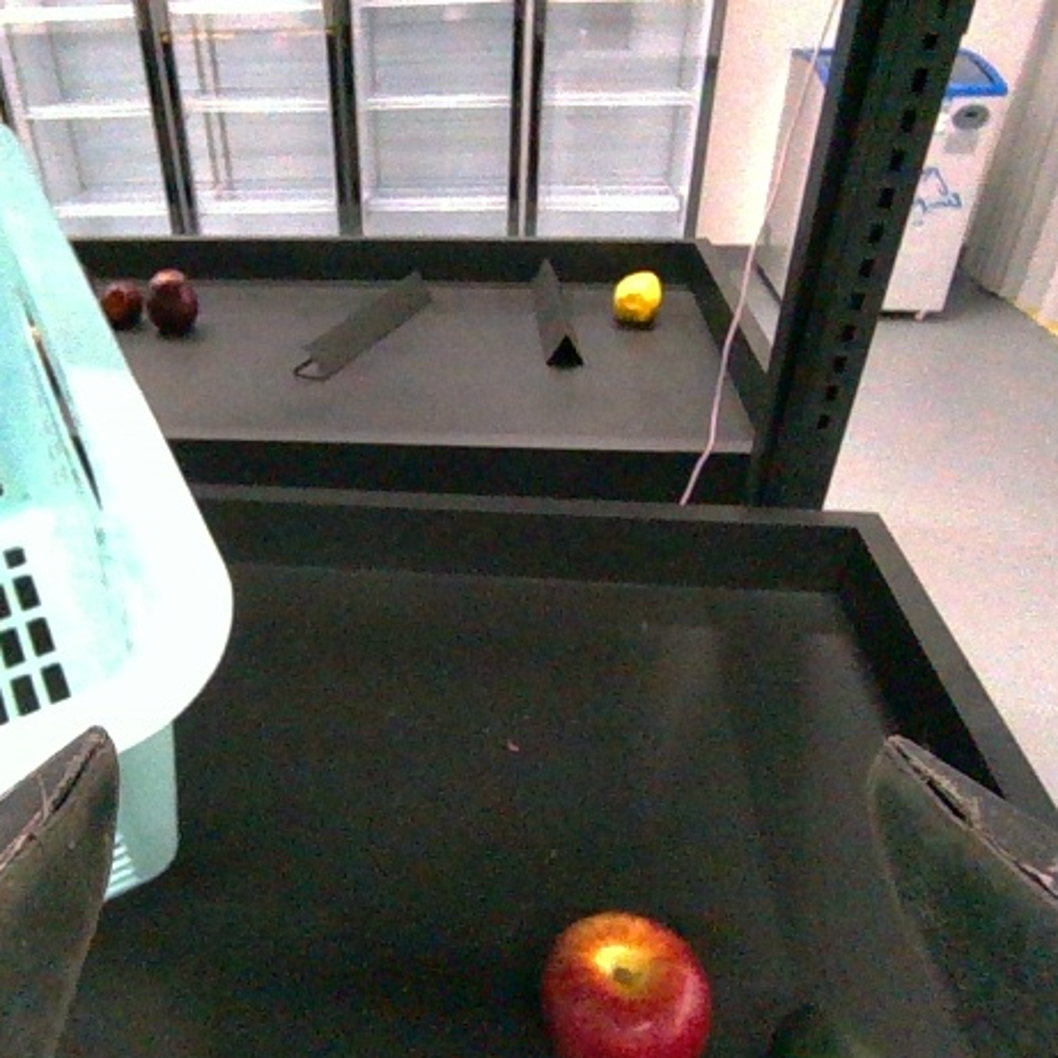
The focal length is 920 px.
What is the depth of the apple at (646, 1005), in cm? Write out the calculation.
Physical size ≈ 8.1 cm
Endpoints: (542, 1005), (712, 1005)
Apparent size = 712 - 542 = 170 px
Depth = focal length · physical size / apparent size = 920 · 8.1 / 170 = 43.8 cm
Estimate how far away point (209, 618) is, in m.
0.207
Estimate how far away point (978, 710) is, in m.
0.572
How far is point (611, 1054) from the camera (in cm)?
42.1
